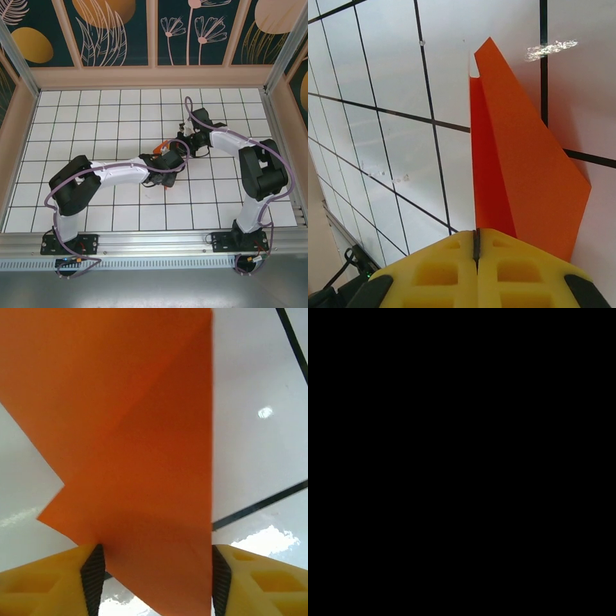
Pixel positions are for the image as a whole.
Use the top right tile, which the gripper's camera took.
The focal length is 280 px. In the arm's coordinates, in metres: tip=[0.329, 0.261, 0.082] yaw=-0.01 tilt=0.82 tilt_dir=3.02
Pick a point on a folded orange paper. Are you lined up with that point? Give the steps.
Folded orange paper: pixel (523, 176)
Where the gripper would land, going straight down: (562, 185)
Error right in the image ≈ -0.011 m
Error up in the image ≈ 0.007 m
Image right, in the arm's axes = (cos(yaw), sin(yaw)) = (cos(-0.01), sin(-0.01)) = (1.000, -0.010)
Image up, in the arm's axes = (-sin(yaw), cos(yaw)) = (0.010, 1.000)
Move = error right · image right + error up · image up = -0.011 · (1.000, -0.010) + 0.007 · (0.010, 1.000) = (-0.011, 0.007) m
New position = tip + move = (0.329, 0.261) + (-0.011, 0.007) = (0.318, 0.268) m
Length of the move = √((-0.011)² + 0.007²) = 0.013 m
Lined up (within 0.02 m)? 0.013 < 0.02, so yes
